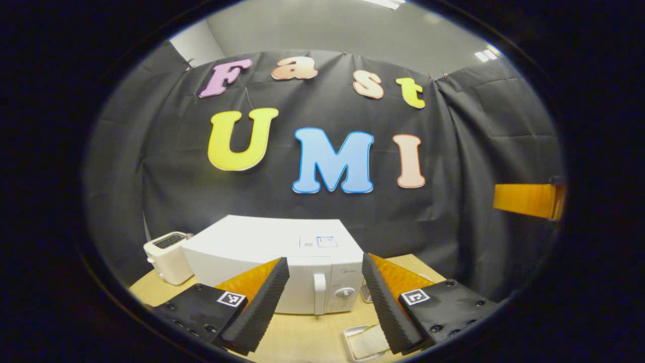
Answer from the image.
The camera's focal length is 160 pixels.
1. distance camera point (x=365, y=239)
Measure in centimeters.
~70.2cm
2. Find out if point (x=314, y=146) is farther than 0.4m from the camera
yes
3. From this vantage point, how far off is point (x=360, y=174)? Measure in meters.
~0.705m
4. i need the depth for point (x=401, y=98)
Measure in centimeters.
~73.1cm
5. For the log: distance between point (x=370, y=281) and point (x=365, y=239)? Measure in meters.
~0.646m
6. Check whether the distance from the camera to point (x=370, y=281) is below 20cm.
yes
